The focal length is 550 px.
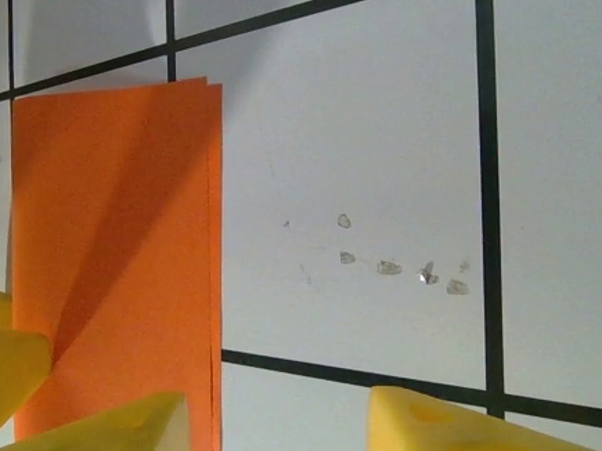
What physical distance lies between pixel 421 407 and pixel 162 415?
0.038 metres

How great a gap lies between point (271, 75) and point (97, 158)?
7.5cm

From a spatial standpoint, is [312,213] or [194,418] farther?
[194,418]

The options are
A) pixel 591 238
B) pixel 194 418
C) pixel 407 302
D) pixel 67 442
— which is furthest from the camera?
pixel 194 418

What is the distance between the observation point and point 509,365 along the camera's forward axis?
0.125m

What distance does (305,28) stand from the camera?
0.151 meters

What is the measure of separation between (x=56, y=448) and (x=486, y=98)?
110 millimetres

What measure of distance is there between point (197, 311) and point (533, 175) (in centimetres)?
10.6

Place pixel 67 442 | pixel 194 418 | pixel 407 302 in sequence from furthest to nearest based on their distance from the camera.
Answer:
pixel 194 418 → pixel 407 302 → pixel 67 442

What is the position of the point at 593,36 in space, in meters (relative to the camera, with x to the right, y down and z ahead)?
(0.059, -0.039, 0.114)

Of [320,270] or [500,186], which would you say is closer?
[500,186]

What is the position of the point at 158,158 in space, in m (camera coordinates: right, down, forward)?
(-0.048, -0.022, 0.180)

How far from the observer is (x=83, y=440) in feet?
0.235

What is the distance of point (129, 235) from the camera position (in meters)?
0.185

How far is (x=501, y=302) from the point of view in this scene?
0.126 metres

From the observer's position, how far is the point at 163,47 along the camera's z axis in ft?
0.590

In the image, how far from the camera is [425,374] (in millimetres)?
136

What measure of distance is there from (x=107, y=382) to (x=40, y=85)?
124 mm

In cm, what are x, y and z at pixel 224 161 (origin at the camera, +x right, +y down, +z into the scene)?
(-2.4, -2.0, 16.7)

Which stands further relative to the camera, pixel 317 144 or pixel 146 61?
pixel 146 61

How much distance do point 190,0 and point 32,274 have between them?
0.398 feet

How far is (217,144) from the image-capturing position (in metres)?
0.168

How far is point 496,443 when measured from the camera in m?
0.072
